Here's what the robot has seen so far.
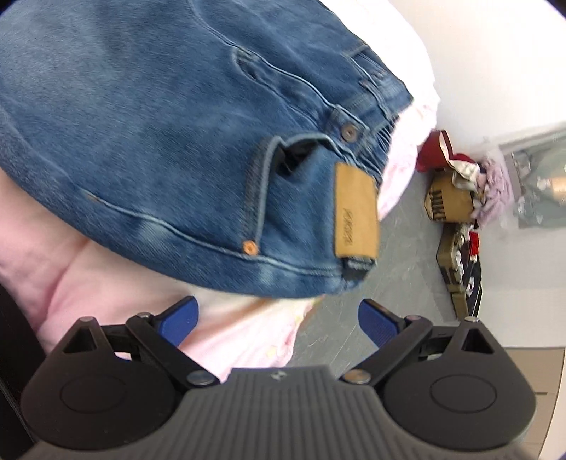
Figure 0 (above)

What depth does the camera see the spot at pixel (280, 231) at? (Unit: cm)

20.4

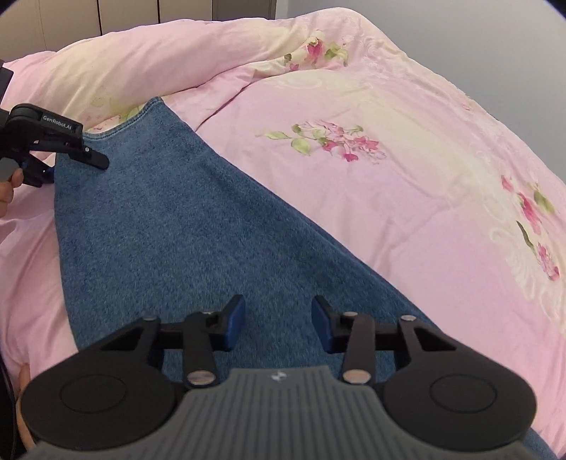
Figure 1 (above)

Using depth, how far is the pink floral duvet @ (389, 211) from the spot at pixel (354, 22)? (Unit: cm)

67.5

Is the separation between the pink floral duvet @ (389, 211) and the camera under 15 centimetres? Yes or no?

No

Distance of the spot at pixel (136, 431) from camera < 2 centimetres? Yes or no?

No

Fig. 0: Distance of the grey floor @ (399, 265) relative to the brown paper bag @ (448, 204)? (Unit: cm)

64.8

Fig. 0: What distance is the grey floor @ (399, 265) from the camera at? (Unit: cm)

141.4

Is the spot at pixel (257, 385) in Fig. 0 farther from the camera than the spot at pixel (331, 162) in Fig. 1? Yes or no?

No

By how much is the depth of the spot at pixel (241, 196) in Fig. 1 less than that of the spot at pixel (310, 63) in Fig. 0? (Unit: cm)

6.3

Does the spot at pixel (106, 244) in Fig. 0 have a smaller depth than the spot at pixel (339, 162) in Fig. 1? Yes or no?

Yes

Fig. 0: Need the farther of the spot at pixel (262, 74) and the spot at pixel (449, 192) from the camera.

spot at pixel (449, 192)

